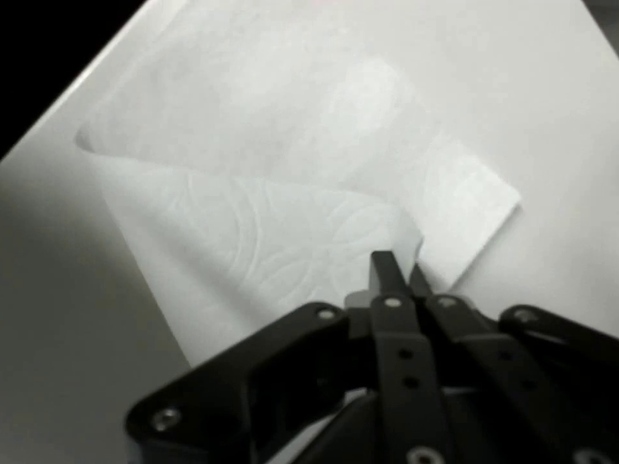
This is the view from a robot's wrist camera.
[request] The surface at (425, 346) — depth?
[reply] Roughly 10.0 centimetres
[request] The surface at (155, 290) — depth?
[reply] Roughly 21.4 centimetres
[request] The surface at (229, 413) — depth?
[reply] Roughly 8.8 centimetres
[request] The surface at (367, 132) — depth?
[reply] Roughly 22.9 centimetres
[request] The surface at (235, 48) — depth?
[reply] Roughly 20.6 centimetres
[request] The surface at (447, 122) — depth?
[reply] Roughly 24.1 centimetres
